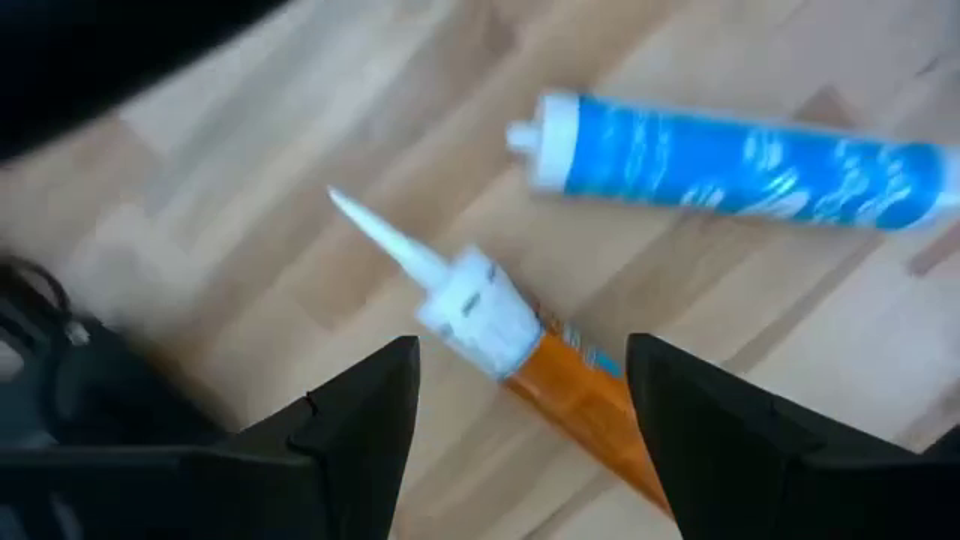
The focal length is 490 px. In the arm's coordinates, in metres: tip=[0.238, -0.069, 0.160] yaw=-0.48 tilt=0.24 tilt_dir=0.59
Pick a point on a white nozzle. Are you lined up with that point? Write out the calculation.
White nozzle: pixel (393, 246)
Going straight down, the gripper lands at: (471, 276)
Offset right in the picture ~ -0.040 m
Offset up in the picture ~ 0.014 m
Picture right, in the arm's axes = (cos(yaw), sin(yaw)) = (cos(-0.48), sin(-0.48)) = (0.887, -0.462)
Picture up, in the arm's axes = (-sin(yaw), cos(yaw)) = (0.462, 0.887)
Move = offset right * picture right + offset up * picture up = -0.040 * (0.887, -0.462) + 0.014 * (0.462, 0.887) = (-0.029, 0.031) m
New position = tip + move = (0.238, -0.069) + (-0.029, 0.031) = (0.209, -0.038) m
Length of the move = sqrt((-0.029)**2 + 0.031**2) = 0.042 m
Lined up (within 0.02 m)? 0.042 >= 0.02, so no
